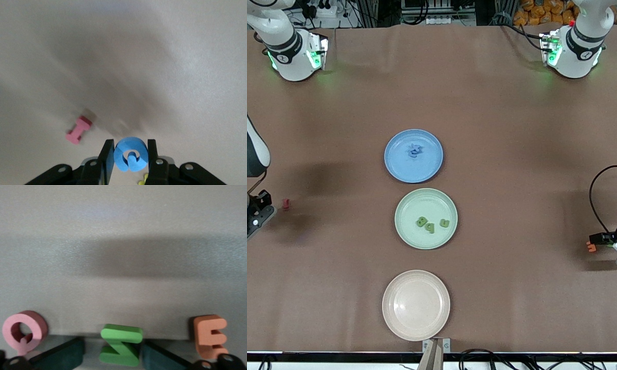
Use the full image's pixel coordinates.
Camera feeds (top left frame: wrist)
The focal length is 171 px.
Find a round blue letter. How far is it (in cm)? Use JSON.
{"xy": [130, 155], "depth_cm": 14.8}
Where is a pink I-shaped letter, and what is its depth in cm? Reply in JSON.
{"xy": [78, 130], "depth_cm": 18.3}
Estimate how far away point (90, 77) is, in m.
0.176
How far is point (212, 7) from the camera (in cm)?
15.7
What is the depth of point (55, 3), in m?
0.160
